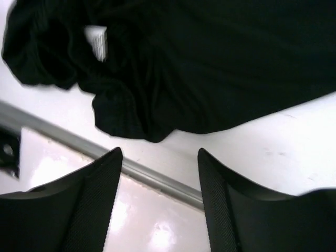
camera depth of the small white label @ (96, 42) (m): 0.270
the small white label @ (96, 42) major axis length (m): 0.041
